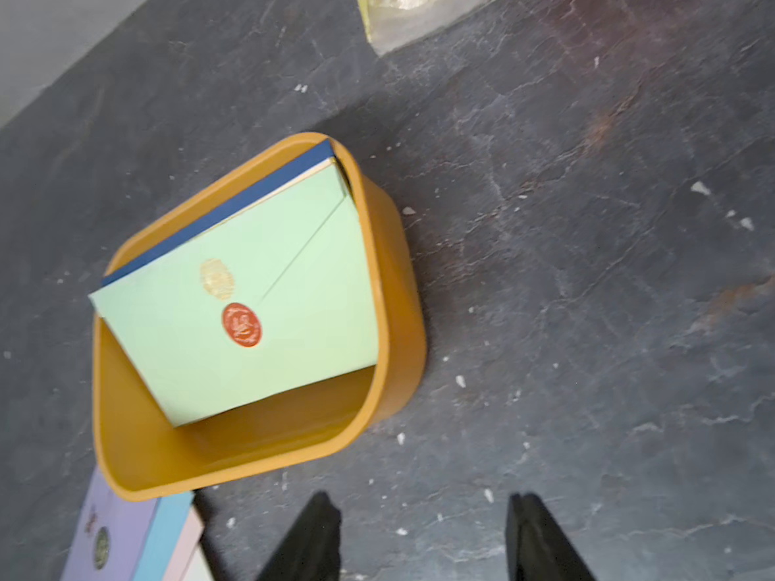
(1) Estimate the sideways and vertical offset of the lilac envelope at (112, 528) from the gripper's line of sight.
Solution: 28.1 cm to the left; 28.3 cm down
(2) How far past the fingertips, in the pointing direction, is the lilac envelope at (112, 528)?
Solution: About 18.4 cm
